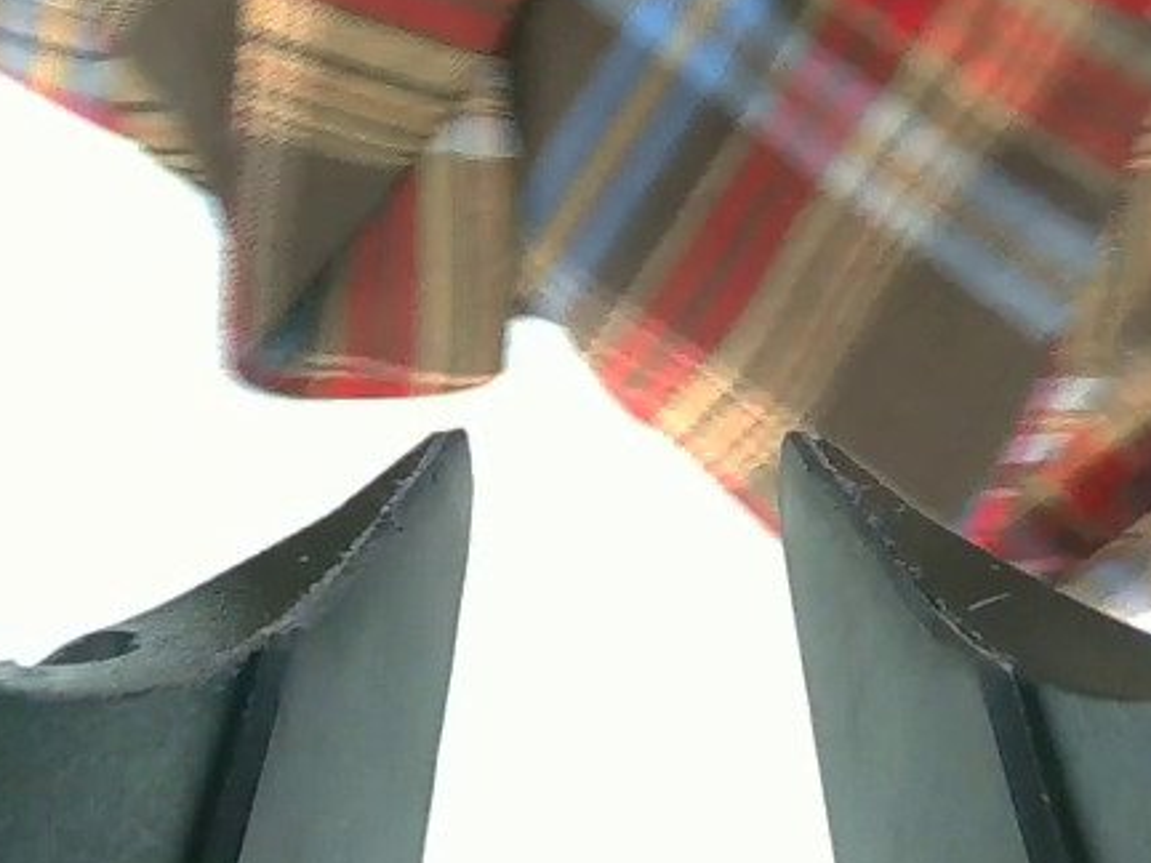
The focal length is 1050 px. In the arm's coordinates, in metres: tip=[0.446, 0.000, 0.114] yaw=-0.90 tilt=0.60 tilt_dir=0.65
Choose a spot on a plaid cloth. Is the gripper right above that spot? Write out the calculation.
Plaid cloth: pixel (949, 78)
Spot straight below the gripper: (621, 291)
Offset right in the image ≈ 0.068 m
Offset up in the image ≈ 0.043 m
Image right, in the arm's axes = (cos(yaw), sin(yaw)) = (cos(-0.90), sin(-0.90)) = (0.622, -0.783)
Image up, in the arm's axes = (-sin(yaw), cos(yaw)) = (0.783, 0.622)
Move = offset right × image right + offset up × image up = 0.068 × (0.622, -0.783) + 0.043 × (0.783, 0.622) = (0.076, -0.026) m
New position = tip + move = (0.446, 0.000) + (0.076, -0.026) = (0.522, -0.026) m
Distance to move = √(0.076² + (-0.026)²) = 0.080 m
Lined up (within 0.02 m)? 0.080 ≥ 0.02, so no
